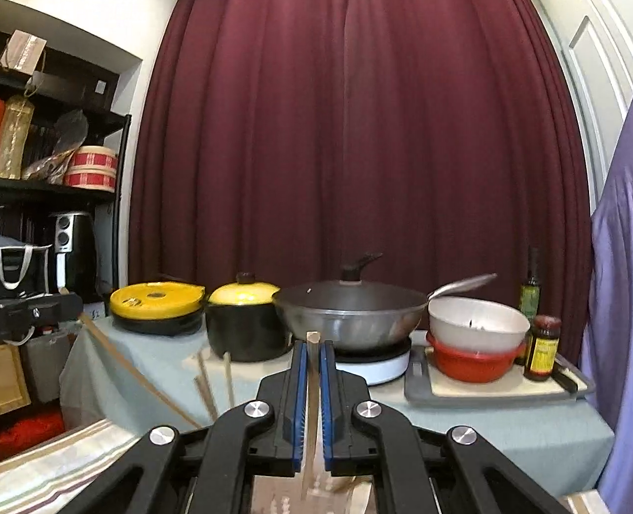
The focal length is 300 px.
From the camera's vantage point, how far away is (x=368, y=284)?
629 millimetres

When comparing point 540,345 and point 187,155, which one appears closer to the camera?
point 540,345

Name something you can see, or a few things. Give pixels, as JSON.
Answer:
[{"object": "chopstick", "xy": [311, 400]}]

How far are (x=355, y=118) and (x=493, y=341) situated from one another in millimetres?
777

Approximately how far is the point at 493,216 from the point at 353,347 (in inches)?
25.52

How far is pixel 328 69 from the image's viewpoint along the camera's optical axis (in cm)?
95.2

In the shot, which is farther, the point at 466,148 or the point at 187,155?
the point at 187,155

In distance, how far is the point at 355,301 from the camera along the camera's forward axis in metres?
0.532

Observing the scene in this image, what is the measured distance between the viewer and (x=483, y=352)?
467 millimetres

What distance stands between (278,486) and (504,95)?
1.170 metres

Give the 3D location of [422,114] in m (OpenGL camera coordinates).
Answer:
(0.345, 0.474, -0.881)

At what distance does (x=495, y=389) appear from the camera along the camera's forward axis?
46.3cm

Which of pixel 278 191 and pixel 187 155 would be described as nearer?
pixel 278 191

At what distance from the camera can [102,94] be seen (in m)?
1.097

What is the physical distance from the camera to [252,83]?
1084 mm

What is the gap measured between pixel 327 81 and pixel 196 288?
2.794 ft

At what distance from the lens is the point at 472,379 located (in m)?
0.493

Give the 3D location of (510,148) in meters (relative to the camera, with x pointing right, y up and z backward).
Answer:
(0.631, 0.364, -0.800)
